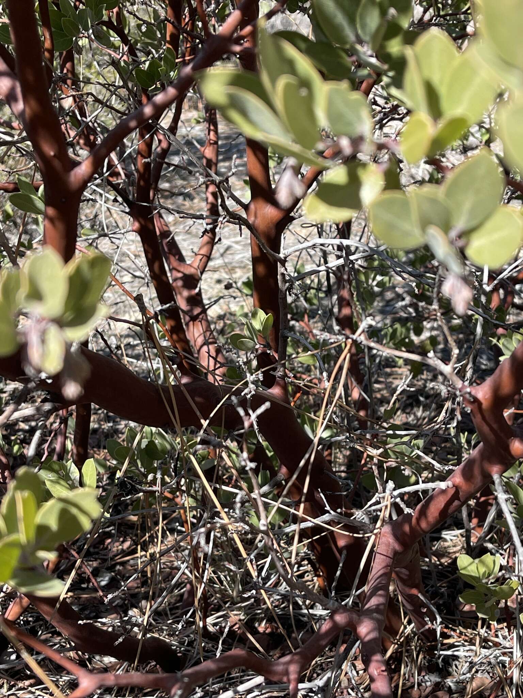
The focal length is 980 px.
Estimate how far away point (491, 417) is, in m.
0.620
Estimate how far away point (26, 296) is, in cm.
44.3
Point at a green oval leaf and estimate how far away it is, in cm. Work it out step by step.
Position in the image: (474, 190)
Edge pixels: (459, 229), (489, 151)
Size in the image = √((489 − 459)² + (229 − 151)²) = 84 px
Actual size ≈ 3.6 cm
Distance = focal length × actual size ÷ size in the image = 980 × 3.6 ÷ 84 = 42.0 cm
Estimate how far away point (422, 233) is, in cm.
42.2
